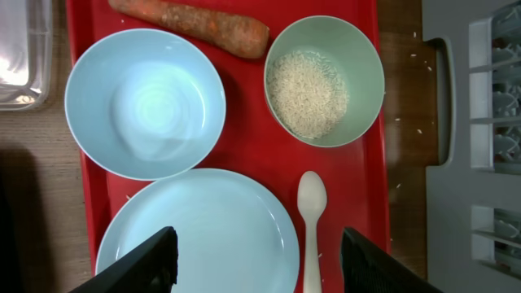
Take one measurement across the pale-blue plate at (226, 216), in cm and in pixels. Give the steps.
True size ≈ 17.2 cm
Opposite edges: (107, 230), (295, 230)
Size in pixels = 295 - 107 = 188 px
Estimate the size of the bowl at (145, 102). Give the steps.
True size ≈ 11.9 cm
Opposite edges: (65, 104), (225, 104)
Size in pixels = 225 - 65 = 160 px
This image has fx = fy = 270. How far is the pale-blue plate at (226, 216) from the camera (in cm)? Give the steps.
Depth = focal length × true size / size in pixels = 270 × 17.2 / 188 = 24.7 cm
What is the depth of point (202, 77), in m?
0.239
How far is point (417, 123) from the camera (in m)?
0.320
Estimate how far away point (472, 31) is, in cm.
26.6
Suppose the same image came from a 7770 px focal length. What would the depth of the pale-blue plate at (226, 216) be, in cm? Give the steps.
Depth = focal length × true size / size in pixels = 7770 × 17.2 / 188 = 710.9 cm
